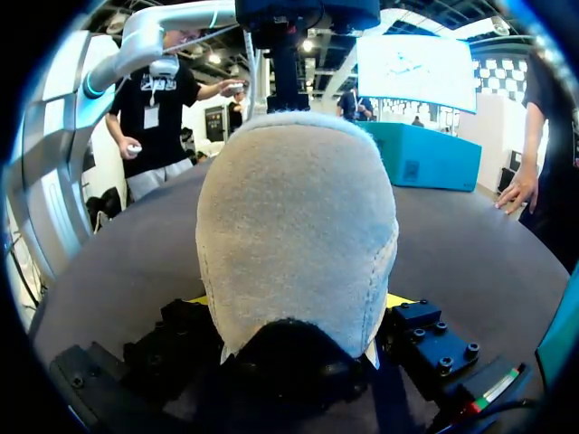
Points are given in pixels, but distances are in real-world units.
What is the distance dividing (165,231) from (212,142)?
4.582 m

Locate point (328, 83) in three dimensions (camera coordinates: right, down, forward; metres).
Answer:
(0.858, -4.470, 4.916)

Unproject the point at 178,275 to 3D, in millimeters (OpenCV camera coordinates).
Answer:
(-123, 53, 156)

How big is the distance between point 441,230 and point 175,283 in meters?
0.333

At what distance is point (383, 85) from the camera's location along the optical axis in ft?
3.874

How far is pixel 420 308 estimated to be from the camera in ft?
0.219

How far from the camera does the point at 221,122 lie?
388.9 cm

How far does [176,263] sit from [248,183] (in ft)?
0.579

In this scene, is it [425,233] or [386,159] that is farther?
[386,159]

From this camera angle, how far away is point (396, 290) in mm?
141

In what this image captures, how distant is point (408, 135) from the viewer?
0.322 metres

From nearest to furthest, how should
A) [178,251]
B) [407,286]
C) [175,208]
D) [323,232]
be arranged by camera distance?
[323,232] → [407,286] → [178,251] → [175,208]

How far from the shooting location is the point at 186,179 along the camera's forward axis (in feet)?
1.587

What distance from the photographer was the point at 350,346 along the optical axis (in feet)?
0.179

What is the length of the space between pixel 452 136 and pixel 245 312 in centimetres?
51.1

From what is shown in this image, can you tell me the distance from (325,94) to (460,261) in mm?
6419

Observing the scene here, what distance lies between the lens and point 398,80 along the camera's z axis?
1.070m

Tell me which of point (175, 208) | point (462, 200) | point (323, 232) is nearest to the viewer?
point (323, 232)

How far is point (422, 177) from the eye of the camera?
14.50 inches

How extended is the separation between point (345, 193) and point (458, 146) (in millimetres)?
491

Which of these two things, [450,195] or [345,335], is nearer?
[345,335]

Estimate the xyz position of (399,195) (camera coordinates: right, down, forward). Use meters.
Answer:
(0.188, -0.051, 0.333)

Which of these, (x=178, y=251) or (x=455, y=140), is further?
(x=455, y=140)
